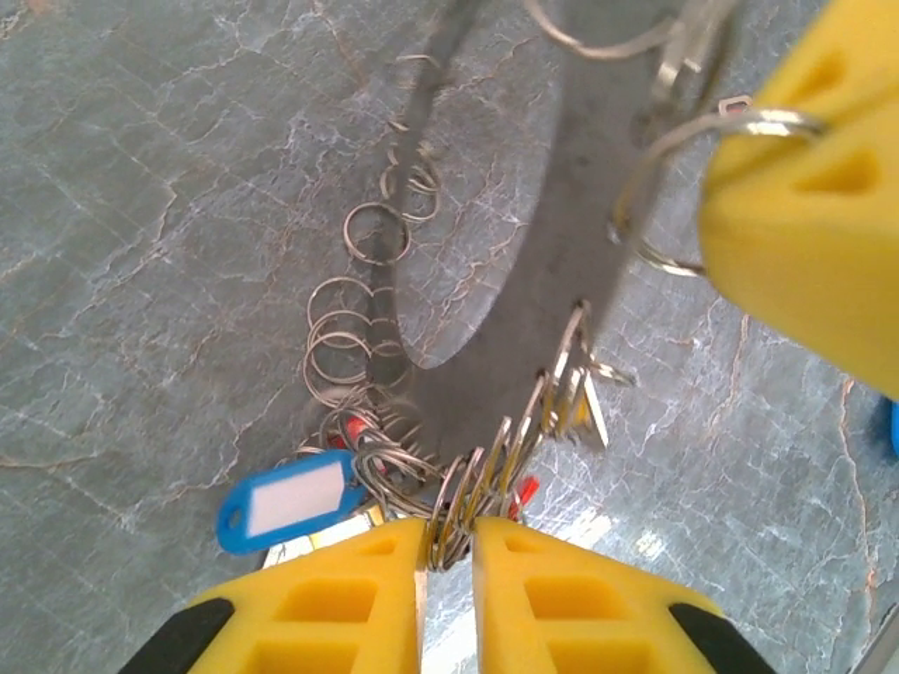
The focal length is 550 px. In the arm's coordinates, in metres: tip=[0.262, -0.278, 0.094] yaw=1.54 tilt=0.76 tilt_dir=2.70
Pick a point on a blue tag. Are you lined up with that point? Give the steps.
Blue tag: pixel (304, 497)
Spot straight below the gripper: (368, 513)
Error right in the picture ≈ -0.018 m
Error up in the picture ≈ 0.005 m
Picture right, in the arm's axes = (cos(yaw), sin(yaw)) = (cos(1.54), sin(1.54)) = (0.031, 1.000)
Picture up, in the arm's axes = (-sin(yaw), cos(yaw)) = (-1.000, 0.031)
Move = error right × picture right + error up × picture up = -0.018 × (0.031, 1.000) + 0.005 × (-1.000, 0.031) = (-0.006, -0.018) m
Goal = tip + move = (0.262, -0.278) + (-0.006, -0.018) = (0.256, -0.296) m
Distance to move = √((-0.006)² + (-0.018)²) = 0.019 m
Lined up (within 0.02 m)? 0.019 < 0.02, so yes
